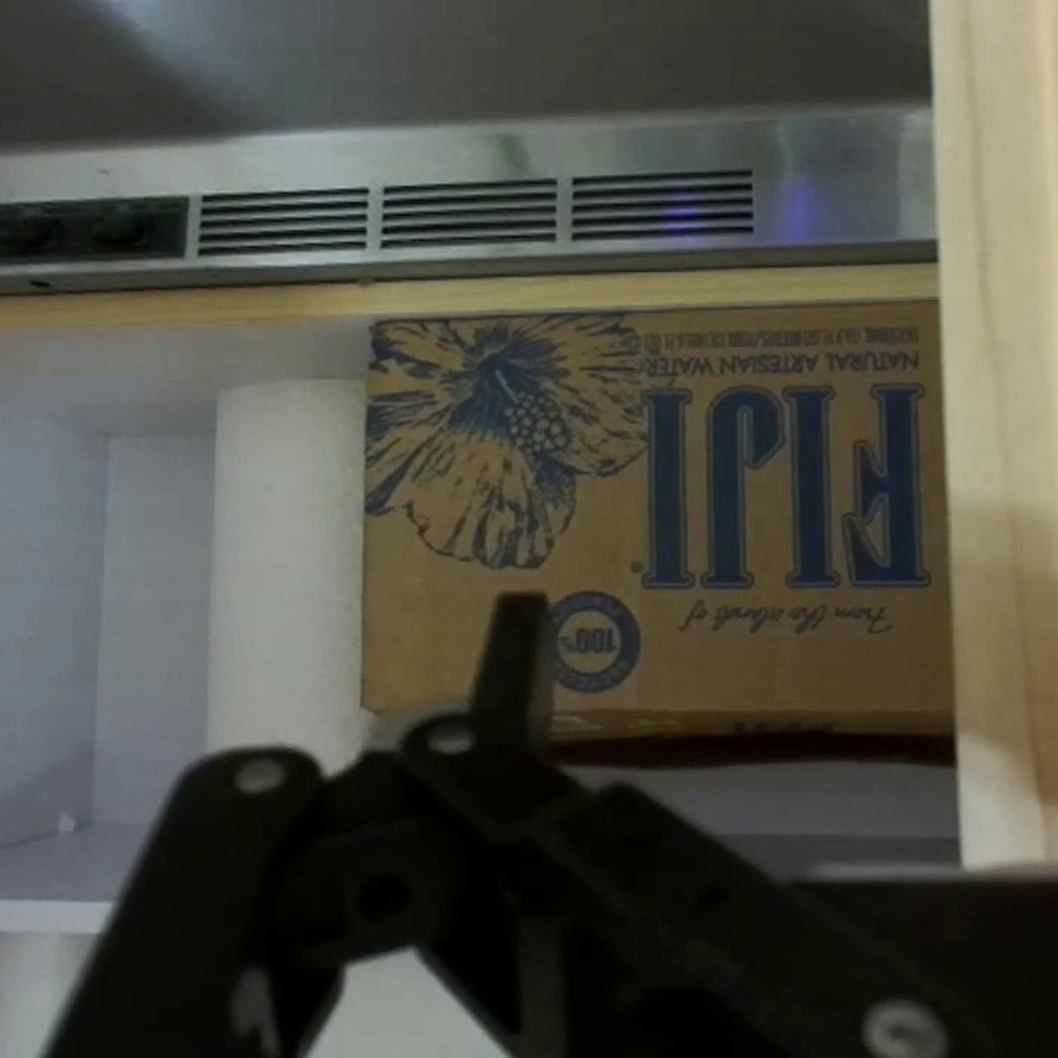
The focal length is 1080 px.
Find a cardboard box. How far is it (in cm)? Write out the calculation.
Pixel: (667, 468)
Edge pixels: (654, 313), (658, 733)
Size in the image = √((658 − 654)² + (733 − 313)²) = 420 px
Actual size ≈ 19.5 cm
Distance = focal length × actual size / size in the image = 1080 × 19.5 / 420 = 50.1 cm
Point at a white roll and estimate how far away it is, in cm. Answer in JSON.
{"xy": [40, 960], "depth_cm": 60.1}
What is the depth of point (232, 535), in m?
0.635
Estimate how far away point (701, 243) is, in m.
0.483
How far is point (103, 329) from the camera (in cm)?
54.5
